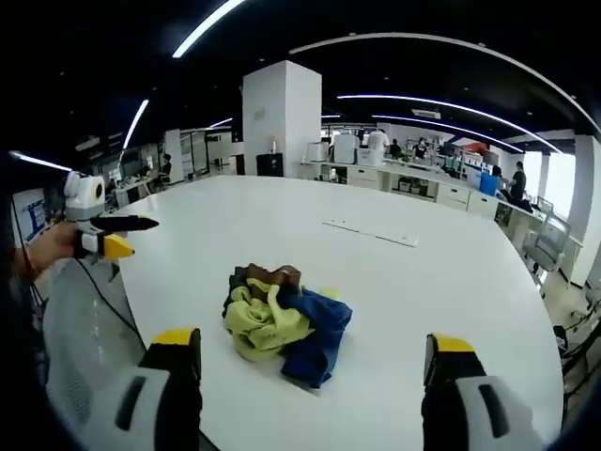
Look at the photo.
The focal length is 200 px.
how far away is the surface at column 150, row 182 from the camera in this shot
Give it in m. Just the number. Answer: 3.678
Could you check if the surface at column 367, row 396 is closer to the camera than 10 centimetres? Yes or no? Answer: no
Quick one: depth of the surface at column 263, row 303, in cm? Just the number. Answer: 22.7
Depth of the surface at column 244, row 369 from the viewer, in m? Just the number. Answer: 0.205
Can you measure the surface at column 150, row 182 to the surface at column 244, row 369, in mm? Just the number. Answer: 5539
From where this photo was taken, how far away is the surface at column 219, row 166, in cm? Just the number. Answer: 560.1
